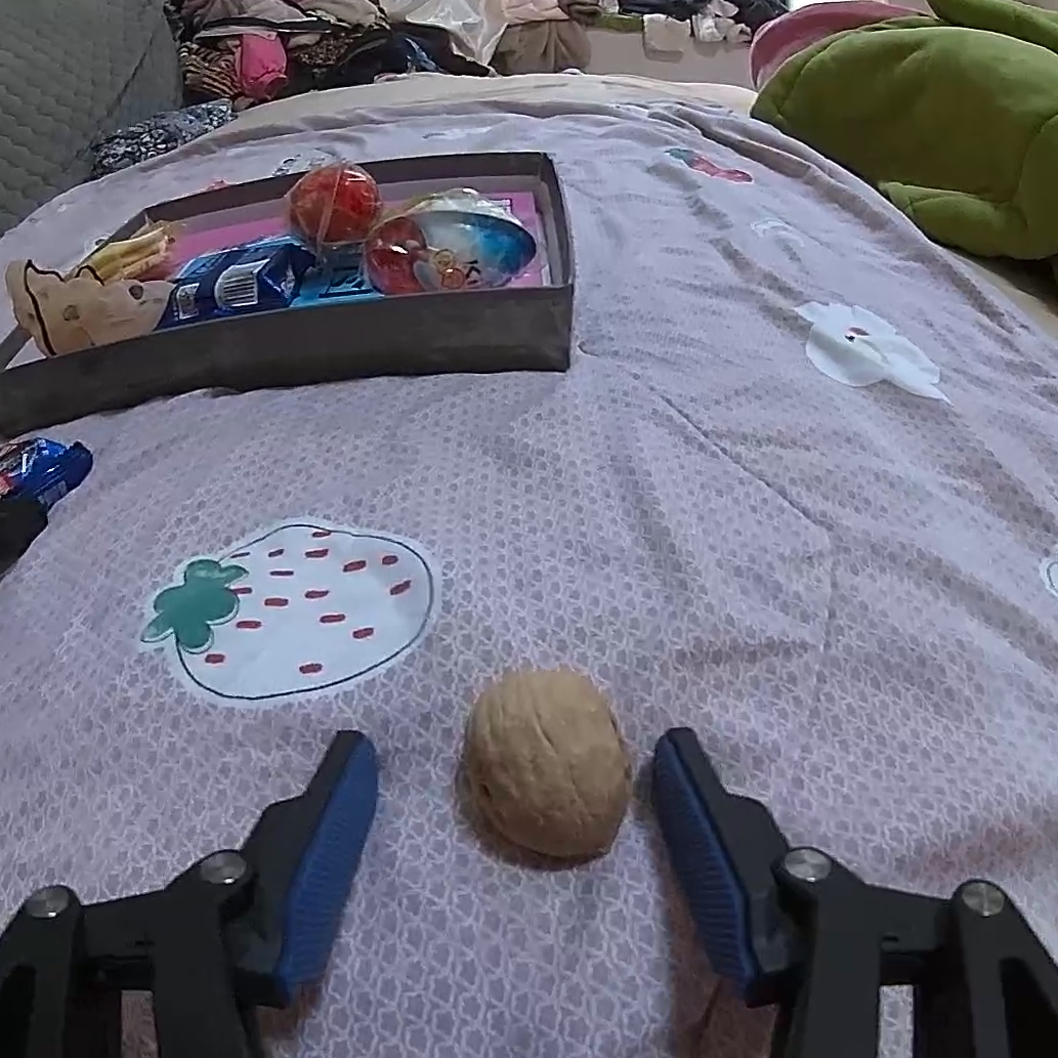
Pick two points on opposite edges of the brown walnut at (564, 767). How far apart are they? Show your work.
Actual size ≈ 3.0 cm
Opposite edges: (461, 764), (632, 769)
Size in pixels = √((632 - 461)² + (769 - 764)²) = 171 px
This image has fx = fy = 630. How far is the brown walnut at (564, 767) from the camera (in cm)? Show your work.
Depth = focal length × actual size / size in pixels = 630 × 3.0 / 171 = 11.1 cm
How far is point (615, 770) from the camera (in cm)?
10.1
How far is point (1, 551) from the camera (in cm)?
15.9
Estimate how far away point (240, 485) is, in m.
0.183
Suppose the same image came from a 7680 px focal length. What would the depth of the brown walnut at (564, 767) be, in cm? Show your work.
Depth = focal length × actual size / size in pixels = 7680 × 3.0 / 171 = 134.7 cm
